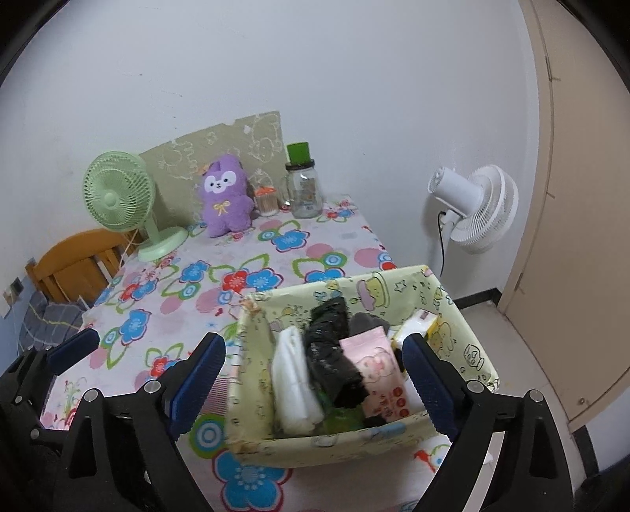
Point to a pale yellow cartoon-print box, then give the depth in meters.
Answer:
(465, 339), 0.165 meters

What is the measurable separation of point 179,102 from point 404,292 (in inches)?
28.81

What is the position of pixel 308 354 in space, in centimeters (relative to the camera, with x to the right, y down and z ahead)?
(-0.4, 6.8, 18.9)

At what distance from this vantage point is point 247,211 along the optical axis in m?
0.595

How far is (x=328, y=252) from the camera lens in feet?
1.514

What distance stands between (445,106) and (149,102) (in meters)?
0.910

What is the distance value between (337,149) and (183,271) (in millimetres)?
525

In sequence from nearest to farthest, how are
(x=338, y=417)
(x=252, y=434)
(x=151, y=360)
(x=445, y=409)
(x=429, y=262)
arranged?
(x=445, y=409), (x=252, y=434), (x=338, y=417), (x=151, y=360), (x=429, y=262)

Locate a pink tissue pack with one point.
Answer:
(384,378)

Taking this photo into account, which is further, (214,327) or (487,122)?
(487,122)

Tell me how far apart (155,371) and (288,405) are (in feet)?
0.798

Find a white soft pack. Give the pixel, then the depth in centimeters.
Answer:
(293,378), 17.7 centimeters

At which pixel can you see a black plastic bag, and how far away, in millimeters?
[335, 355], 182 millimeters

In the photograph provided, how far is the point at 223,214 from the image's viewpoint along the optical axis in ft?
1.868

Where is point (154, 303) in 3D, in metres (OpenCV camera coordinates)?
(-0.316, 0.068, 0.407)

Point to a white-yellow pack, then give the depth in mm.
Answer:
[417,321], 201 mm

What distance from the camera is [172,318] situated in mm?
366

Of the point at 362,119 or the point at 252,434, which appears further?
the point at 362,119

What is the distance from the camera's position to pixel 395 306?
0.842ft

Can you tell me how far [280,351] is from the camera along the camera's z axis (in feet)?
0.652

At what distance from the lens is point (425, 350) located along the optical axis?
0.292 feet

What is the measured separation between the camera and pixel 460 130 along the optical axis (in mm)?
607
